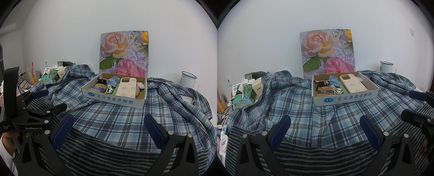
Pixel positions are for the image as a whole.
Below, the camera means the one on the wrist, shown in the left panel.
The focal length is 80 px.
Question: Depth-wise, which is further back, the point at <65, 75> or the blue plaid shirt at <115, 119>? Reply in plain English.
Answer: Looking at the point at <65, 75> and the blue plaid shirt at <115, 119>, the one further back is the point at <65, 75>.

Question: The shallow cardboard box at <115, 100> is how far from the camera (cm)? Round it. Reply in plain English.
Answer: In this image, the depth of the shallow cardboard box at <115, 100> is roughly 28 centimetres.

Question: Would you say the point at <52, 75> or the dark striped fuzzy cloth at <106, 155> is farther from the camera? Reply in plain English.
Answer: Of the point at <52, 75> and the dark striped fuzzy cloth at <106, 155>, the one sitting further away is the point at <52, 75>.

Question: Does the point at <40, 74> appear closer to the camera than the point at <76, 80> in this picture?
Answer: no

